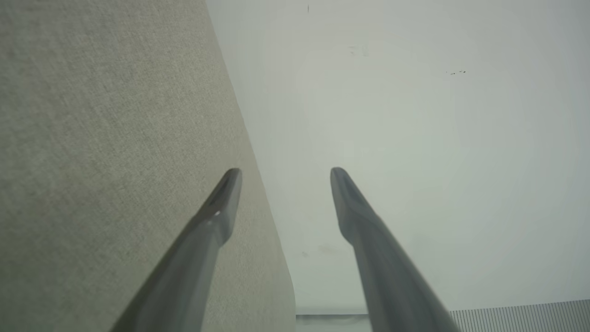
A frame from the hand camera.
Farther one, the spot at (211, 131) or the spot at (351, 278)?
spot at (351, 278)

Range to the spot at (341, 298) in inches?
43.1

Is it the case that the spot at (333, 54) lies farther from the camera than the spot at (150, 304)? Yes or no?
Yes

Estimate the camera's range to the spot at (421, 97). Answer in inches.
23.5

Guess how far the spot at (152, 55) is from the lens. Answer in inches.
7.7

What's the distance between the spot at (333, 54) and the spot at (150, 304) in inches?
23.4

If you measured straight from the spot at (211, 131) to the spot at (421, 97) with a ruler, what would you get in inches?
22.2

